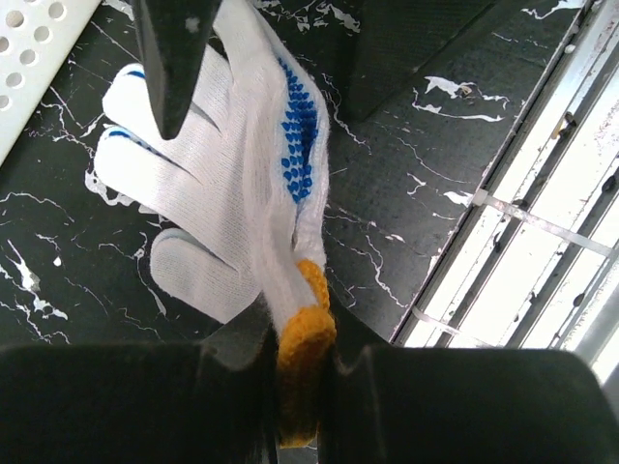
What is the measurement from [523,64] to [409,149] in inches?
2.62

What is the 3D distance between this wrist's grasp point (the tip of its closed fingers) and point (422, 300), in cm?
7.9

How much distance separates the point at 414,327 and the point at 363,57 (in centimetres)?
13.3

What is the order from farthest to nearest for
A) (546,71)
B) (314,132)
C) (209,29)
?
(546,71), (314,132), (209,29)

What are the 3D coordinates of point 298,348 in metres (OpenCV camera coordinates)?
(-0.001, 0.025, 0.083)

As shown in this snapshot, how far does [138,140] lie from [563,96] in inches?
8.69

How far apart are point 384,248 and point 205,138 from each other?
0.11 meters

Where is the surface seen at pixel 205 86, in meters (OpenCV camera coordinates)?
(-0.047, -0.073, 0.184)

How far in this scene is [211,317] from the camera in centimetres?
21.7

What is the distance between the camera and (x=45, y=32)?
8.02 inches

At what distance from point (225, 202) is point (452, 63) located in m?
0.13

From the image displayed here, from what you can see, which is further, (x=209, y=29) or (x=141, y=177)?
(x=141, y=177)

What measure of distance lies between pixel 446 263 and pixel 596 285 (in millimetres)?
69

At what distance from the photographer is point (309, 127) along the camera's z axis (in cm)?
14.4

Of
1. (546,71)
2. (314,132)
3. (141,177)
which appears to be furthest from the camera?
(141,177)

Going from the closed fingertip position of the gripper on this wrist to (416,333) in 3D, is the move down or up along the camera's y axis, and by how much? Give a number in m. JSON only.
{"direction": "down", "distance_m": 0.032}

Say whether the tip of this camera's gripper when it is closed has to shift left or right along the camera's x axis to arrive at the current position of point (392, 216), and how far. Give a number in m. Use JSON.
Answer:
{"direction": "right", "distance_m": 0.047}

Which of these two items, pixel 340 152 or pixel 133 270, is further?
pixel 133 270

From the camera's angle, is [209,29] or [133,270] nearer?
[209,29]

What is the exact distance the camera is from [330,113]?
0.20 m

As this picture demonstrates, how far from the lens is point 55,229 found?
0.23 metres

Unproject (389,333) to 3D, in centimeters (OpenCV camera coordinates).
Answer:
(4.6, 5.1, 19.9)

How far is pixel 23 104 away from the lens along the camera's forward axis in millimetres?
221

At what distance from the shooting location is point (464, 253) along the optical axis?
0.19 meters

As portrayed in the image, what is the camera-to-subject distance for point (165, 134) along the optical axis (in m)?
0.12

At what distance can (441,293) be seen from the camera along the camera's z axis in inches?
7.63

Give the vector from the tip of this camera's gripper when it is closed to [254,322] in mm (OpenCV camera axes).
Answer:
(-11, 3, -54)
